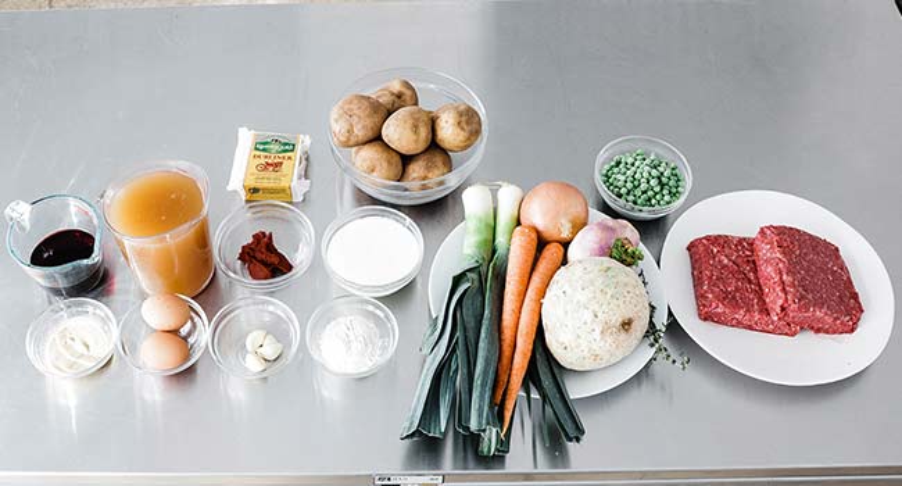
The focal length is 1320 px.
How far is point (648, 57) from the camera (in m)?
1.724
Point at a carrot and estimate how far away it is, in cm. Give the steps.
Position in the image: (530, 324)
Opposite edges: (501, 433), (551, 243)
Span in the image = sqrt((551 - 501)^2 + (433 - 243)^2) = 196 px
Physical span: about 21.3 cm
Depth = focal length * physical span / span in the image = 1320 * 21.3 / 196 = 143.4 cm
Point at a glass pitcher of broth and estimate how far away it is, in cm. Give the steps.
Position in the image: (163, 227)
Opposite edges: (146, 165), (182, 293)
Span in the image = sqrt((182 - 146)^2 + (293 - 165)^2) = 133 px
Physical span: about 14.5 cm
Depth = focal length * physical span / span in the image = 1320 * 14.5 / 133 = 143.9 cm
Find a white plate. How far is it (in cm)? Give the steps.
Position in the image: (571, 376)
Opposite edges: (432, 263), (654, 352)
Span in the image = sqrt((654 - 432)^2 + (352 - 263)^2) = 239 px
Physical span: about 25.9 cm
Depth = focal length * physical span / span in the image = 1320 * 25.9 / 239 = 143.0 cm
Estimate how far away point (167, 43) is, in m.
1.712
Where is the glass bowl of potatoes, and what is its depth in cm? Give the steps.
Position in the image: (408, 133)
Opposite edges: (329, 136), (487, 133)
Span in the image = sqrt((487 - 329)^2 + (136 - 133)^2) = 158 px
Physical span: about 18.1 cm
Depth = focal length * physical span / span in the image = 1320 * 18.1 / 158 = 151.2 cm
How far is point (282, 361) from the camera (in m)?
1.435
